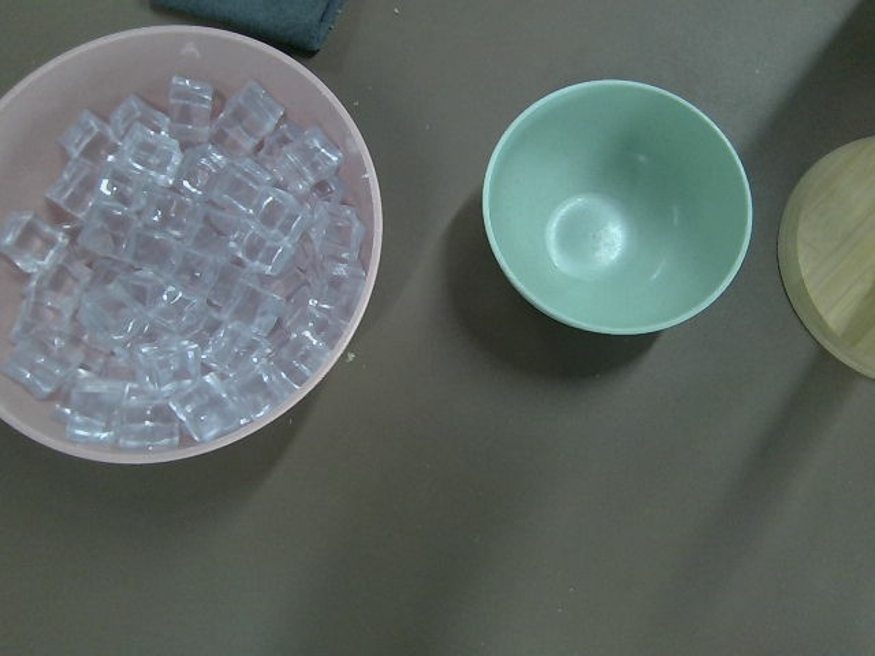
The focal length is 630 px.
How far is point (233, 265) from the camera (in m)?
0.329
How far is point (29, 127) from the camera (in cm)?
30.2
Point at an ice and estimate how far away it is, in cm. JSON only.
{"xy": [189, 108], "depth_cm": 32.3}
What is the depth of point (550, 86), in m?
0.392
